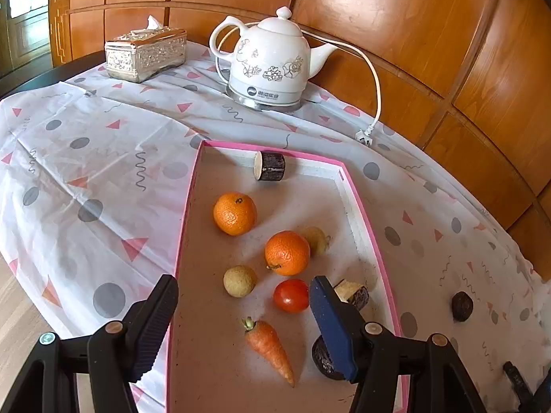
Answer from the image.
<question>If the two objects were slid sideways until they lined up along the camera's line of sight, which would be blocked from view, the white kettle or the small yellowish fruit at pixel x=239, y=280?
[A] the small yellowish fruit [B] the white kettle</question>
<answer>B</answer>
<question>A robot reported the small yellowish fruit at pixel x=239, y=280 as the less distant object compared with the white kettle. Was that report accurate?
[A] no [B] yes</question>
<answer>B</answer>
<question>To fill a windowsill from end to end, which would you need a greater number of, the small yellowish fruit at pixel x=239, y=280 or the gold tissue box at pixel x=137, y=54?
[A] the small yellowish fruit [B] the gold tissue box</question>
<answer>A</answer>
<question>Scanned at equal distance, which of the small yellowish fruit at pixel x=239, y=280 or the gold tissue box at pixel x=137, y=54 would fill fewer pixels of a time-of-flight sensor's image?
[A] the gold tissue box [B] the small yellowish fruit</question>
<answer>B</answer>
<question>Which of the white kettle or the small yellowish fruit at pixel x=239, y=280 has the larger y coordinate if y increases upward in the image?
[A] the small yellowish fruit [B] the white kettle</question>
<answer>B</answer>
